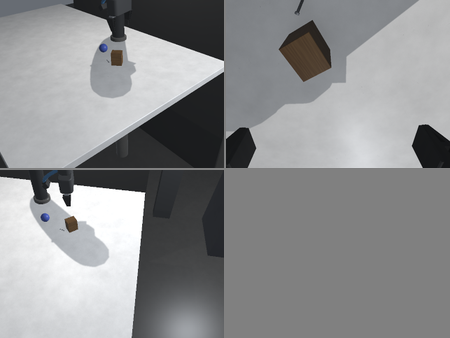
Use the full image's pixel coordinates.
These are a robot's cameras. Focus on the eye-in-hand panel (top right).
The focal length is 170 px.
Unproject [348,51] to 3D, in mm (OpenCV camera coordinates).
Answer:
(15, -48, 242)

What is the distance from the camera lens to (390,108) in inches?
12.07

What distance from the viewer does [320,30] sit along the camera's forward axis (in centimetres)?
22.3

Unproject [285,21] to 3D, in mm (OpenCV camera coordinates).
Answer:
(-69, -82, 213)

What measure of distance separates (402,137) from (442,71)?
156 millimetres

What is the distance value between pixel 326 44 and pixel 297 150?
244 millimetres

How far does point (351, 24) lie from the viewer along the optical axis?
0.725ft

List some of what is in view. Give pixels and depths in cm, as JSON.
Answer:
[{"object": "block", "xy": [306, 51], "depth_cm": 17.5}, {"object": "bolt", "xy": [300, 4], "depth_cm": 19.9}]

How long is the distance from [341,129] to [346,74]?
0.405ft

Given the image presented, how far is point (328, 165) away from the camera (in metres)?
0.39

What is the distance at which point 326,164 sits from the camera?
0.39 metres

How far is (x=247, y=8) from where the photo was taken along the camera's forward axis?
7.90 inches

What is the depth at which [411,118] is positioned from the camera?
323 millimetres

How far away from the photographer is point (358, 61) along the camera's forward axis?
0.25m

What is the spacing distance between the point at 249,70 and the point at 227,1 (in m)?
0.10
